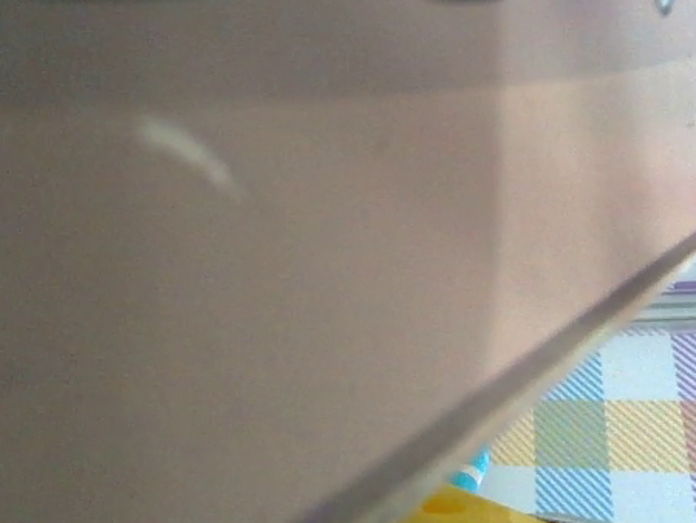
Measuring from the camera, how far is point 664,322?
796 millimetres

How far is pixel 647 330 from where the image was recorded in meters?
0.80

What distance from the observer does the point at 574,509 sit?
724 mm

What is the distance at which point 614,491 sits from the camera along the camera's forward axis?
2.368 ft

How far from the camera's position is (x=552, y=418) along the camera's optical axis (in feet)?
2.58

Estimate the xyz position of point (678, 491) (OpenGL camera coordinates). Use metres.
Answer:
(0.386, -0.269, -0.700)

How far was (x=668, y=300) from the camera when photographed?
78.9 cm

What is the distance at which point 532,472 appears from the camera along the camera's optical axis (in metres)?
0.76

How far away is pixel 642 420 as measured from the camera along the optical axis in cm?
75.1

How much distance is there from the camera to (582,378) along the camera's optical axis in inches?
31.49

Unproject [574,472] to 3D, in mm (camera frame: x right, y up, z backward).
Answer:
(281, -262, -745)
